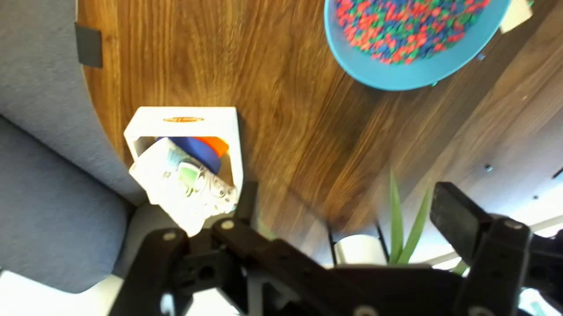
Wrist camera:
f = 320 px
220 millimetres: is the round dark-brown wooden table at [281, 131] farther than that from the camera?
yes

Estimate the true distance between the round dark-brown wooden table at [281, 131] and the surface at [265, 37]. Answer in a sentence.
The direct distance between the round dark-brown wooden table at [281, 131] and the surface at [265, 37] works out to 140 millimetres.

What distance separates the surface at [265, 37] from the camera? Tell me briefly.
The surface at [265, 37] sits 385 millimetres from the camera.

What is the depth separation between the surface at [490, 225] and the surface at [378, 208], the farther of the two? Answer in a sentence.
From the viewpoint, the surface at [378, 208] is farther than the surface at [490, 225] by approximately 481 millimetres.

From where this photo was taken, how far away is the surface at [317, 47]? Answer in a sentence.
The surface at [317, 47] lies at roughly 394 millimetres from the camera.

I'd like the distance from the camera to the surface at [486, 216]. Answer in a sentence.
In camera coordinates, the surface at [486, 216] has a depth of 126 millimetres.

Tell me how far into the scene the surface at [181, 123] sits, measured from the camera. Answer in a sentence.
The estimated depth of the surface at [181, 123] from the camera is 412 millimetres.

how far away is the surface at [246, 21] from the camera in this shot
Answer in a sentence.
From where the picture was taken, the surface at [246, 21] is about 373 millimetres away.

